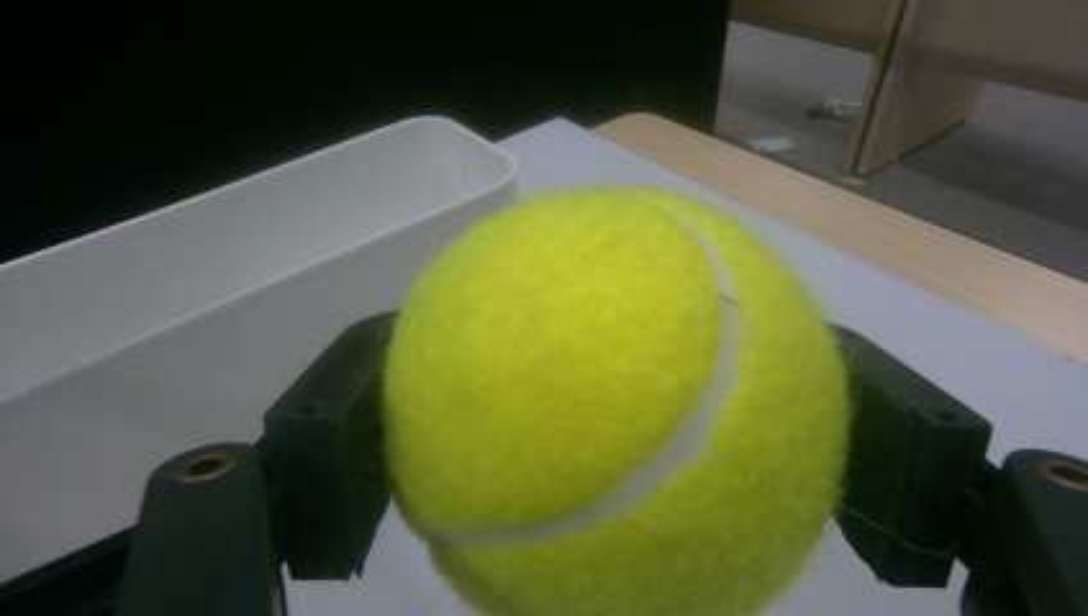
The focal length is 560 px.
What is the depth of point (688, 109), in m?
1.478
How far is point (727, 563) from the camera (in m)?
0.064
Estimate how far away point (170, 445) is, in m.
0.212
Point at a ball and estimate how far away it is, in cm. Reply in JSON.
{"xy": [617, 409], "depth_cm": 6.1}
